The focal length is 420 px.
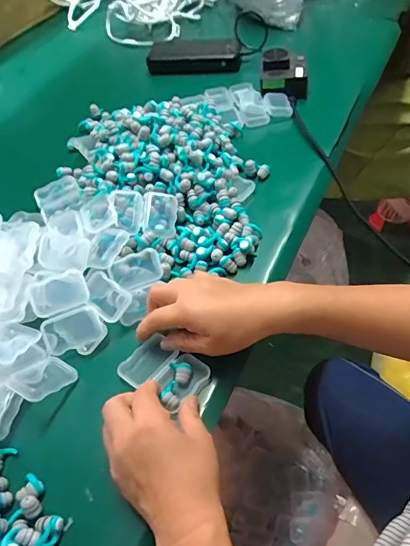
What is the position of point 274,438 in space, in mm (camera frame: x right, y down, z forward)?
(110, 261, 618)

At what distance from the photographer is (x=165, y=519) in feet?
0.864

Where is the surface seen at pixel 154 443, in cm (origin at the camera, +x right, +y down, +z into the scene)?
(-3.5, 12.2, 28.9)

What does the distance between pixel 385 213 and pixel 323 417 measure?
97.8 centimetres

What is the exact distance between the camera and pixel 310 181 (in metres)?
0.564

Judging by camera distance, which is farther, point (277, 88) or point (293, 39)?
point (293, 39)

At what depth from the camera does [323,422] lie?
21.84 inches

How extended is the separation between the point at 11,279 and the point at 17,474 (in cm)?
19.2

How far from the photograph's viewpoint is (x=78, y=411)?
0.398m

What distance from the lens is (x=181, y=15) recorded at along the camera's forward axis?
887 mm

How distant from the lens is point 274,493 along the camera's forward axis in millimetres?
634

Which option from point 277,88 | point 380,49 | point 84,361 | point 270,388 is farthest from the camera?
point 270,388

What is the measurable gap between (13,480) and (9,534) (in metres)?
0.049

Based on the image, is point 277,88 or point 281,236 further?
point 277,88

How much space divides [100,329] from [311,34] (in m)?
0.763

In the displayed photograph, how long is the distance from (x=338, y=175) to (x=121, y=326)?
827mm

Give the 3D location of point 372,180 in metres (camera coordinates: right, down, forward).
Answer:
(0.440, -0.238, 1.092)

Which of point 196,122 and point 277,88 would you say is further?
point 277,88

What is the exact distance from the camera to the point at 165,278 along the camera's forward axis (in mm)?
463

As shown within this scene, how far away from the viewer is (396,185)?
1110mm

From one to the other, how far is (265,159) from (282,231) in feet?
0.547

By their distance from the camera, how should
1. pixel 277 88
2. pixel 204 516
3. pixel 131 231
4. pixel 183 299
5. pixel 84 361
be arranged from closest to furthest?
pixel 204 516 → pixel 183 299 → pixel 84 361 → pixel 131 231 → pixel 277 88

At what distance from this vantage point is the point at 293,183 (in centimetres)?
57.1
